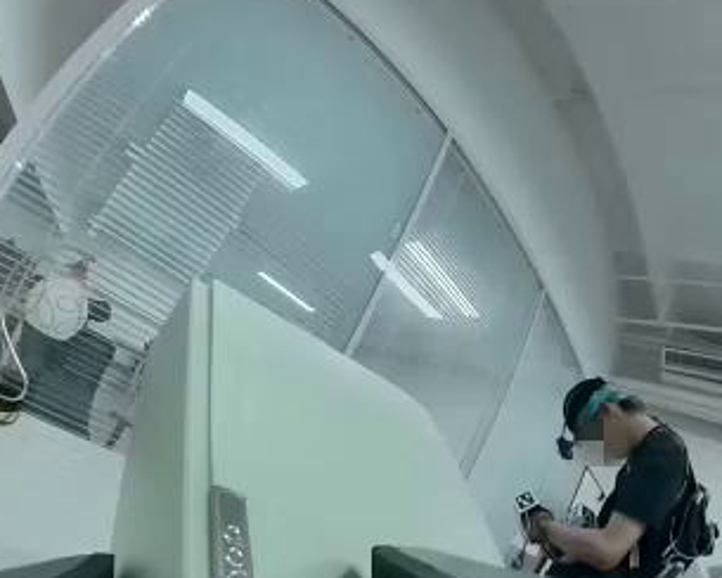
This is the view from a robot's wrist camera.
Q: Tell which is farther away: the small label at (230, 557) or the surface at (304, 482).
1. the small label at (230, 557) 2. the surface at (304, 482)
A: 2.
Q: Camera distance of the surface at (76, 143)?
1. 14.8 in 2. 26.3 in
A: 2.
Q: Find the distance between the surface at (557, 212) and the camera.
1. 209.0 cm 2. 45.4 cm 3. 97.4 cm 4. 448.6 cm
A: 1.
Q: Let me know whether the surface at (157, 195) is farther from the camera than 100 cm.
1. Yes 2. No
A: 2.
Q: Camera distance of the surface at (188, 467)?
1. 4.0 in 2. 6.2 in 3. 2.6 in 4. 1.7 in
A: 3.
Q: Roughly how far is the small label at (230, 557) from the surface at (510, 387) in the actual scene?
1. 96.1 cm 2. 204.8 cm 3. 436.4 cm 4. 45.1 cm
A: 2.
